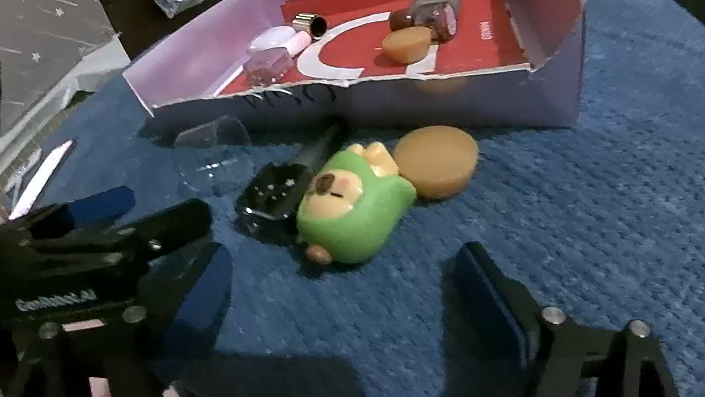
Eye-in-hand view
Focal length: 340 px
How long is the green toy seen at column 356, row 200 in reality (m)? Roughly is fine. Number only.

0.05

How wide should I open the fingers to get around the green toy seen at column 356, row 200 (m)? Roughly is fine. Number only.

0.04

Depth reading at the green toy seen at column 356, row 200 (m)? Roughly is fine. Number only.

0.12

